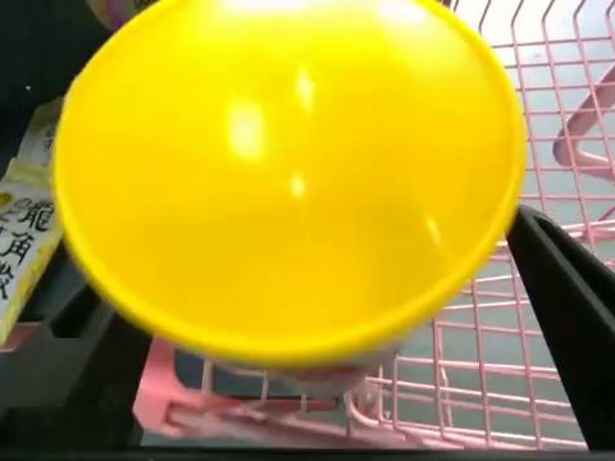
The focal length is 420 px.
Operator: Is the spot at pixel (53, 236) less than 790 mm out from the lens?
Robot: Yes.
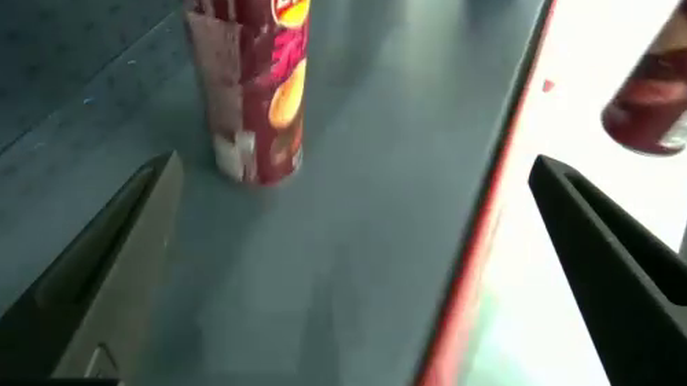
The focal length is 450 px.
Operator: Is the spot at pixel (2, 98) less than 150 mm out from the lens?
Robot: No.
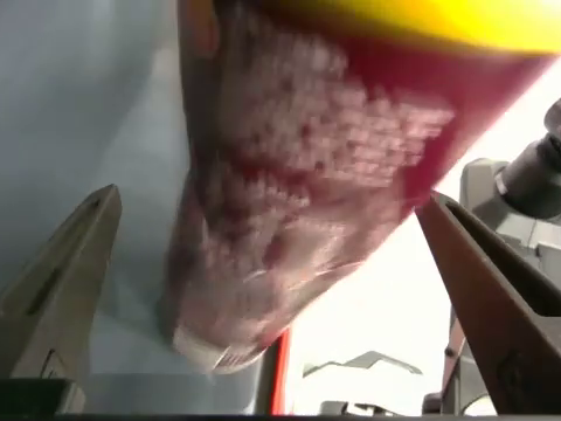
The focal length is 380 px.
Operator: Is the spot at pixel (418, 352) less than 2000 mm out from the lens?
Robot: Yes.
